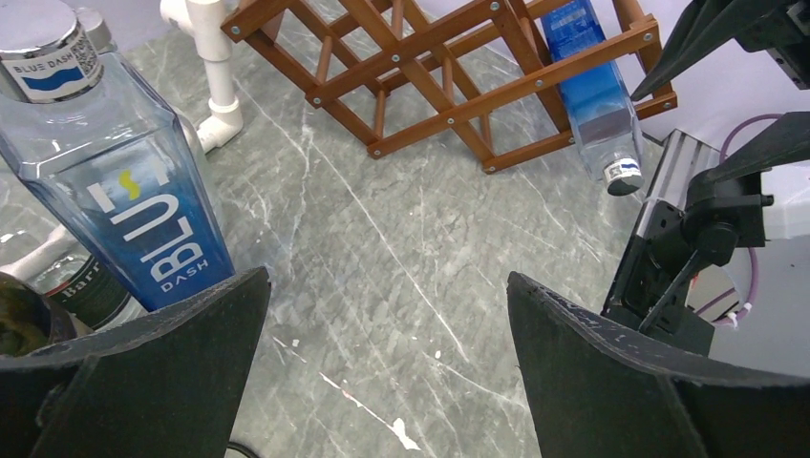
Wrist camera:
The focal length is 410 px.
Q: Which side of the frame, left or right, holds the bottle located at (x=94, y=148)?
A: Left
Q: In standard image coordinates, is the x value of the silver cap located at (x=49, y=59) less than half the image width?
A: Yes
